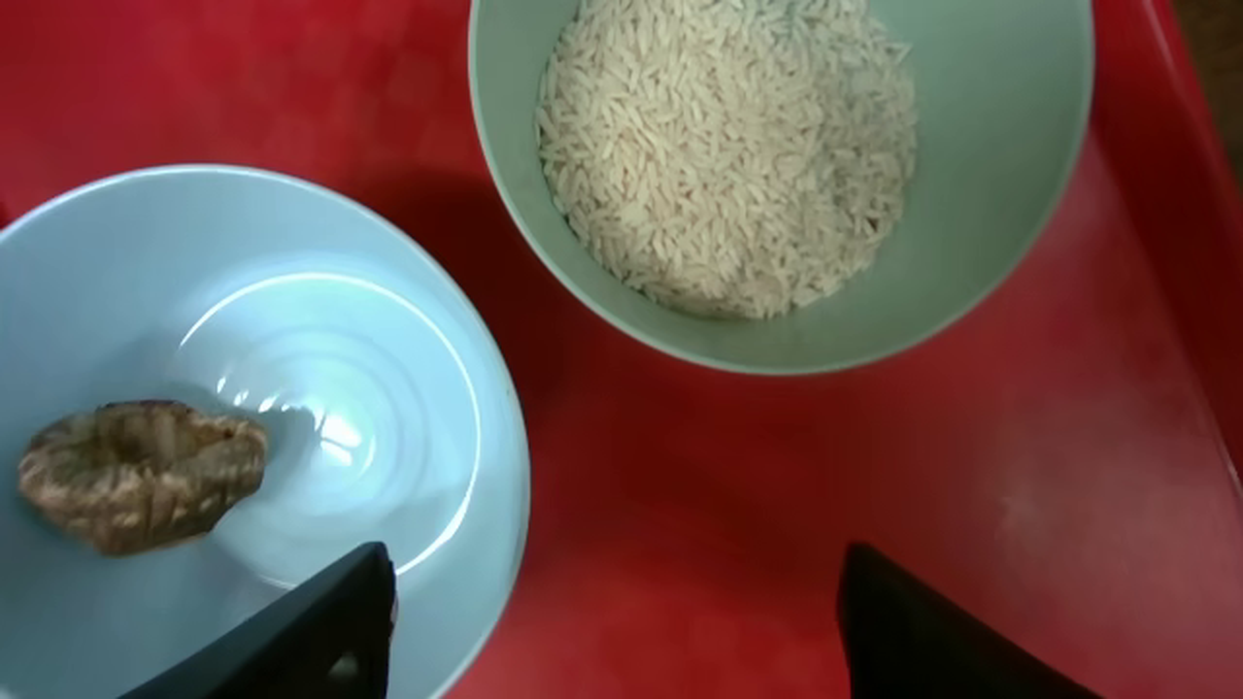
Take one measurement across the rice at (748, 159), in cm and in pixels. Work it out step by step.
True size ≈ 9.4 cm
Edges: (542, 159), (913, 159)
Size in the image = 913 - 542 = 371 px
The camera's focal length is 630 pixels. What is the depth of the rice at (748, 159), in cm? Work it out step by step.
Distance = focal length * true size / size in the image = 630 * 9.4 / 371 = 16.0 cm
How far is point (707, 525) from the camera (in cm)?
17.3
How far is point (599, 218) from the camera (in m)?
0.146
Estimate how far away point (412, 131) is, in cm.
16.2
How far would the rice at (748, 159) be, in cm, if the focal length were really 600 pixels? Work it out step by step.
Distance = focal length * true size / size in the image = 600 * 9.4 / 371 = 15.2 cm
